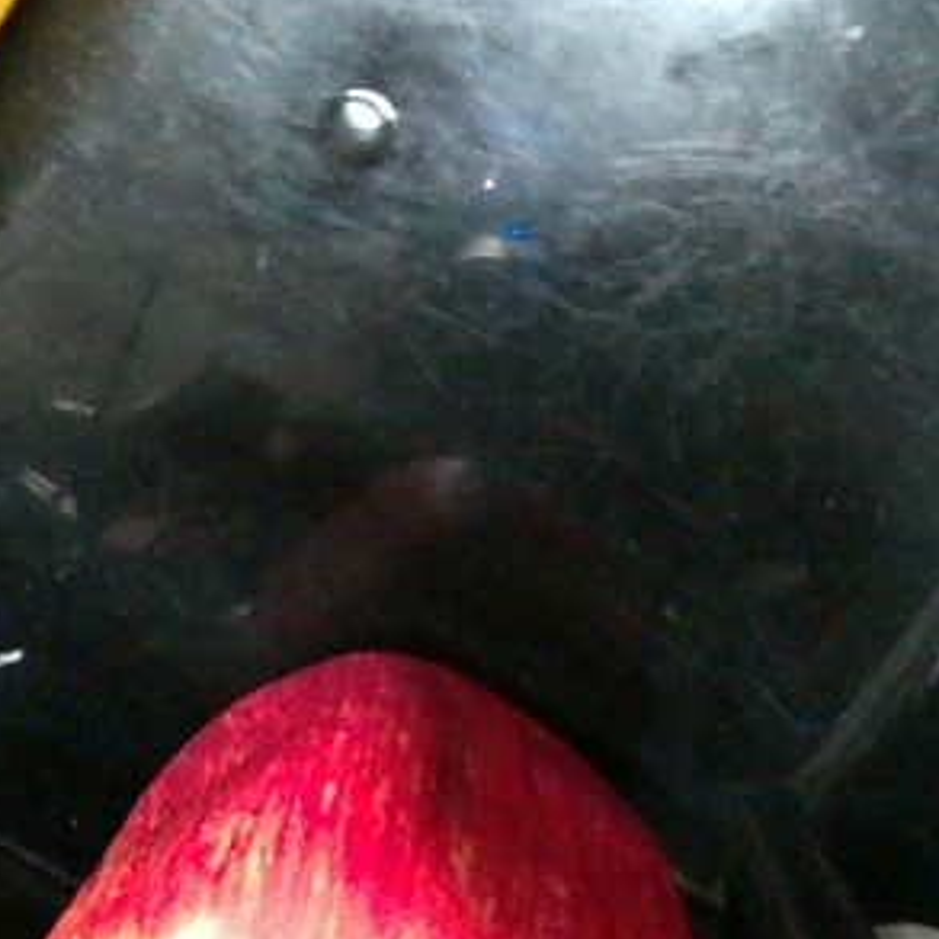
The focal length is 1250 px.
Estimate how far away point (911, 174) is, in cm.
14.4
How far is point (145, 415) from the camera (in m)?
0.159
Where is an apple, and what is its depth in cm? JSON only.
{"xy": [376, 895], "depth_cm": 11.0}
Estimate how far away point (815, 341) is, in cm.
14.9
